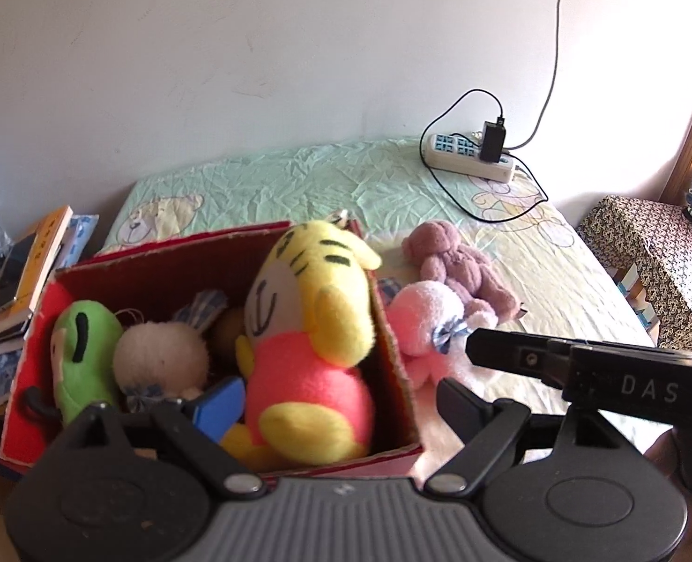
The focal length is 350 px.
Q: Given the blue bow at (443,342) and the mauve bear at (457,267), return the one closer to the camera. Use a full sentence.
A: Of the mauve bear at (457,267) and the blue bow at (443,342), the one nearer the lens is the blue bow.
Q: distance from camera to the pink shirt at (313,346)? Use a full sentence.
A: The pink shirt at (313,346) appears at a camera distance of 7.6 inches.
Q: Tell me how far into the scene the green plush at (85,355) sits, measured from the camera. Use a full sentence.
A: The camera depth at the green plush at (85,355) is 8.0 inches.
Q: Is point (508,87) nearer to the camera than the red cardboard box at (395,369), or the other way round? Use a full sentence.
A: Looking at the red cardboard box at (395,369) and point (508,87), the camera sits closer to the red cardboard box at (395,369).
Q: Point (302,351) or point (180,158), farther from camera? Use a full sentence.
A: Out of point (302,351) and point (180,158), the one further from the camera is point (180,158).
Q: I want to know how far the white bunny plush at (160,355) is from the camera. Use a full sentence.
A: The picture puts the white bunny plush at (160,355) at a depth of 8.2 inches.
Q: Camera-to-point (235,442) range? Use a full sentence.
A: From where the picture was taken, point (235,442) is about 7.3 inches away.
